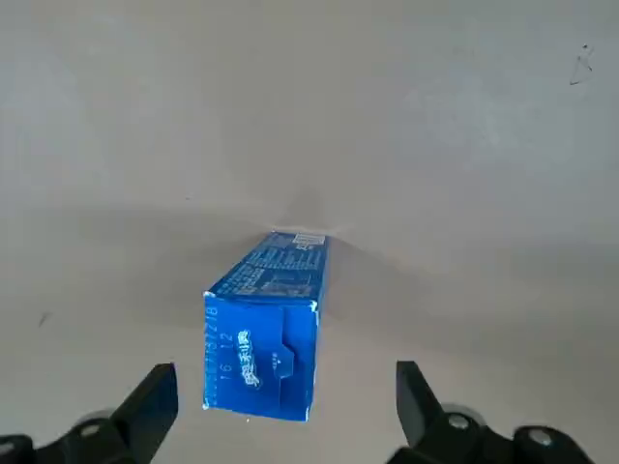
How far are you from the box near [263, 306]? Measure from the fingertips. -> 1.1 in
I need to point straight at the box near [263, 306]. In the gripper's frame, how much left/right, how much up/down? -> left 0.5 in and up 0.8 in
